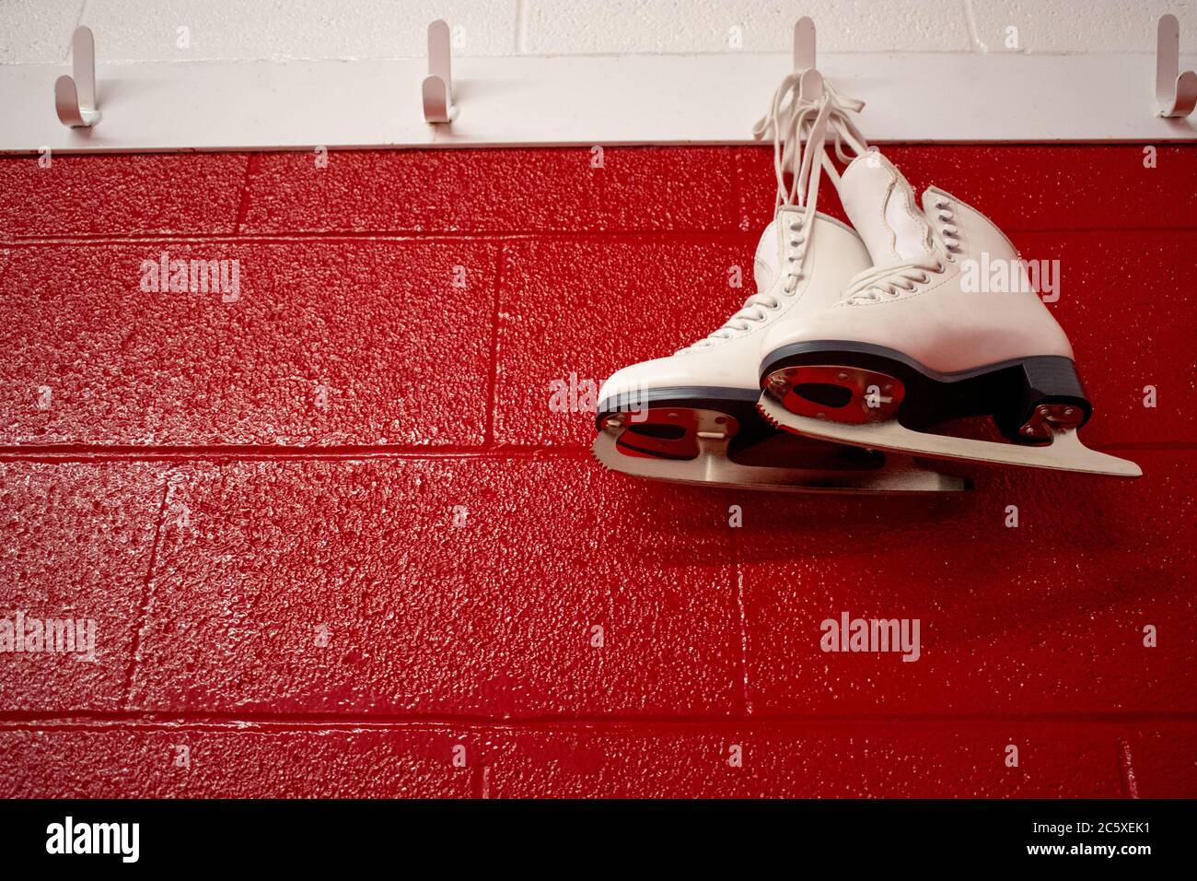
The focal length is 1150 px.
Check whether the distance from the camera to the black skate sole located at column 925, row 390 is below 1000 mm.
yes

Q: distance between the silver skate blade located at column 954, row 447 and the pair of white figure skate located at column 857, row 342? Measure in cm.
10.3

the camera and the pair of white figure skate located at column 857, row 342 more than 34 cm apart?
yes

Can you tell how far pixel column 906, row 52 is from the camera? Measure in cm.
110.4

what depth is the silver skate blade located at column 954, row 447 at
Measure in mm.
797

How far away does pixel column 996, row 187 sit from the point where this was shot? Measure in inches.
41.0

